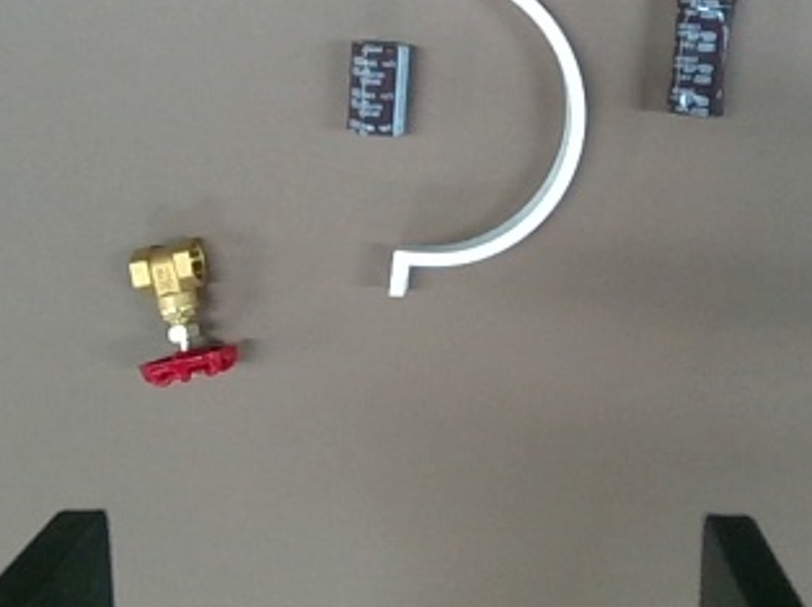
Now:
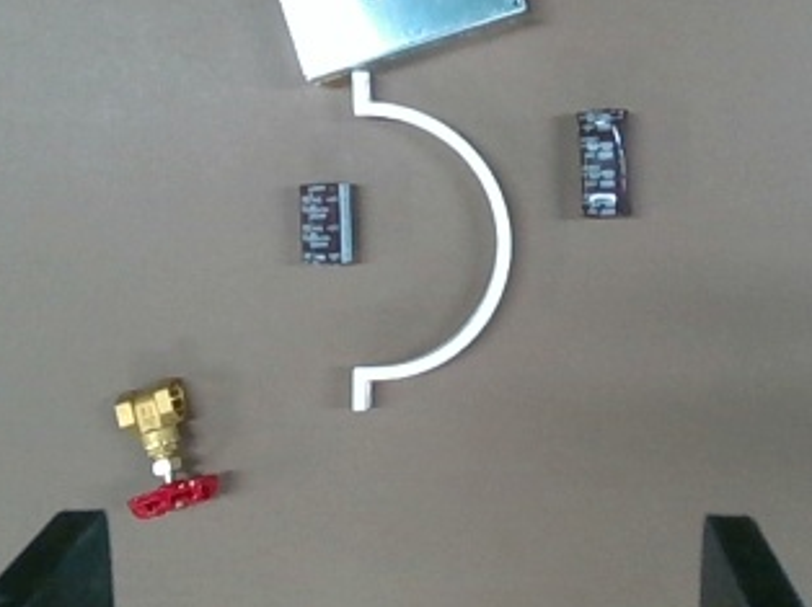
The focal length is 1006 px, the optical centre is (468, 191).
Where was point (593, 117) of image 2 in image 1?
[697, 1]
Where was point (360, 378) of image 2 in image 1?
[400, 262]
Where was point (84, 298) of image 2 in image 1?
[98, 142]
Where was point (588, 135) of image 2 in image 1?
[688, 22]
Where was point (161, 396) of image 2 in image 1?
[181, 258]
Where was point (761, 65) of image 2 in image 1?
out of view
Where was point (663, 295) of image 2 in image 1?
[740, 205]
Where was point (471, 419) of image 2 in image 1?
[515, 313]
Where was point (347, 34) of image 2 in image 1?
out of view
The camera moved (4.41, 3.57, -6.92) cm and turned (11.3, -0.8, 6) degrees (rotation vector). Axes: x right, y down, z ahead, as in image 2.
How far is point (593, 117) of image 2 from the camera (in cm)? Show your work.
Match in image 1: (697, 1)
Lens distortion: small
Without the rotation = (697, 1) rotated by (-11.3, 0.8, -6) degrees = (697, 178)
Parallax in x = 697 - 593 = 104 px
Pixels from centre = 697 - 468 = 229 px
Depth = (focal length * move right - pixels from centre * move ahead) / parallax = (1006 * 4.41 - 229 * (-6.92)) / 104 = (4436.46 - (-1584.68)) / 104 = 6021.14 / 104 = 57.9 cm
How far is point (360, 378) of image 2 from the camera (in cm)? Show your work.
Match in image 1: (400, 262)
Lens distortion: small
Without the rotation = (400, 262) rotated by (-11.3, 0.8, -6) degrees = (431, 473)
Parallax in y = 473 - 378 = 95 px
Pixels from centre = 473 - 191 = 282 px
Depth = (focal length * move down - pixels from centre * move ahead) / parallax = (1006 * 3.57 - 282 * (-6.92)) / 95 = (3591.42 - (-1951.44)) / 95 = 5542.86 / 95 = 58.3 cm
